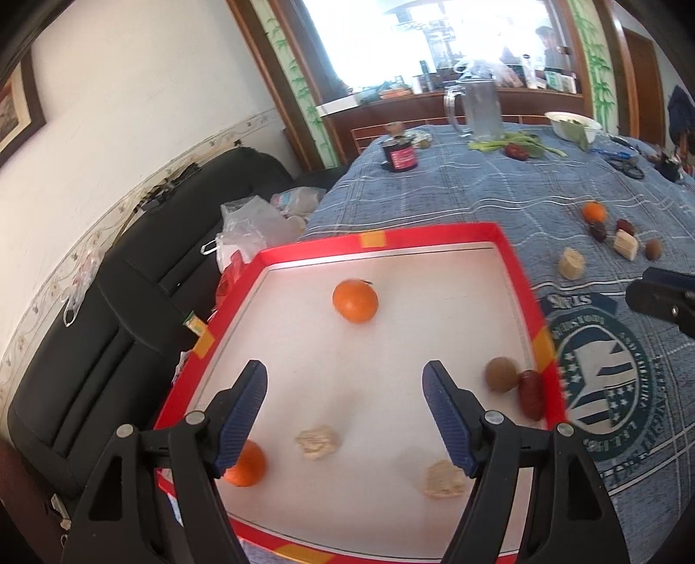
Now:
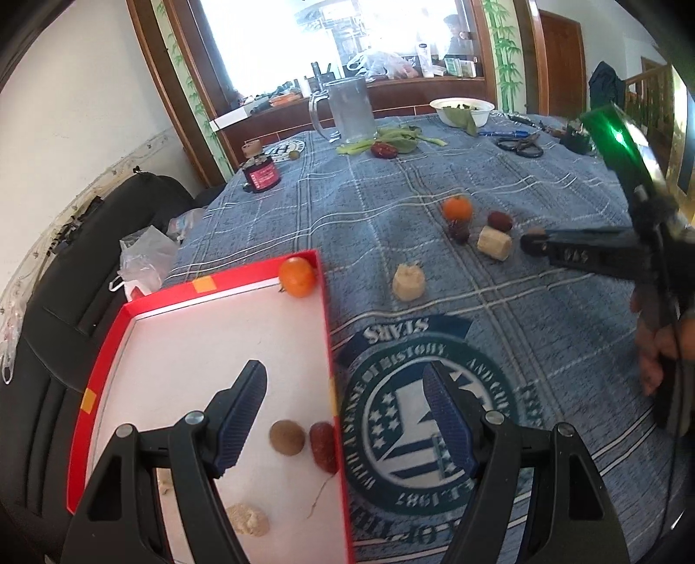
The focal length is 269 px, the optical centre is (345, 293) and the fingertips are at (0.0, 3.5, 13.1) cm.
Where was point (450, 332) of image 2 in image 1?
[605, 309]
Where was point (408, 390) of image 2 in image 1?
[584, 350]
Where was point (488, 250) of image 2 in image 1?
[622, 250]
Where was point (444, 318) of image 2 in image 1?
[600, 296]
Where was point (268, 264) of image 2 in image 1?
[450, 229]
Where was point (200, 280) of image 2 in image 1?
[367, 234]
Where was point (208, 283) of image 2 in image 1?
[377, 239]
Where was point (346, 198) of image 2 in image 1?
[497, 188]
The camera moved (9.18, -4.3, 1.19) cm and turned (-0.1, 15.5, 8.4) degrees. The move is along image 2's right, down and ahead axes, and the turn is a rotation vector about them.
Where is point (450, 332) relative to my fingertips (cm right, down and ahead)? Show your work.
Match in image 1: (605, 309)
Lens distortion: too large to triangulate
Depth by eye ~ 17.8 cm
Right of the camera ~ 7.4 cm
Down from the camera ~ 2.8 cm
Offset = (right, down, depth) - fingertips = (7.4, 2.8, 17.8) - (0.0, 3.5, 13.1) = (7.4, -0.7, 4.7) cm
If I closed now, would that point be between the fingertips? no
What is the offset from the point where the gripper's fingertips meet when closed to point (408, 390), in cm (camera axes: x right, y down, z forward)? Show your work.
Match in image 1: (584, 350)
Lens distortion: large, but it mostly cancels out here
Without the rotation = (584, 350) rotated by (0.1, -15.5, -8.4) degrees = (481, 315)
Shift in y = 315 - 390 = -75 px
Pixels from centre = 315 - 293 = 22 px
Depth = (focal length * move down - pixels from centre * move ahead) / shift = (269 * (-4.3) - 22 * 1.19) / (-75) = (-1156.7 - 26.18) / (-75) = -1182.88 / (-75) = 15.8 cm
Right of the camera ~ 4.0 cm
Down from the camera ~ 6.1 cm
Offset = (right, down, depth) - fingertips = (4.0, 6.1, 15.8) - (0.0, 3.5, 13.1) = (4.0, 2.6, 2.7) cm
If I closed now, would that point be between the fingertips? no
